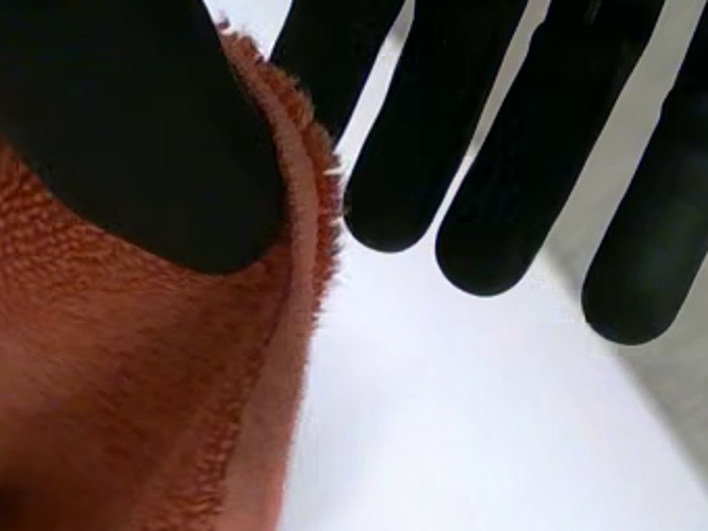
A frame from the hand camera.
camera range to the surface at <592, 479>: 525 millimeters.
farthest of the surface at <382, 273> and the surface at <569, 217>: The surface at <569, 217>.
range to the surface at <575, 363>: 613 millimeters.
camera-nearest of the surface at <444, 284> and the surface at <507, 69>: The surface at <444, 284>.
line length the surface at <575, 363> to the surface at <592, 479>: 111 millimeters.
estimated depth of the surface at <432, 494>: 397 millimeters.
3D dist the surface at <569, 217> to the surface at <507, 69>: 133 millimeters.
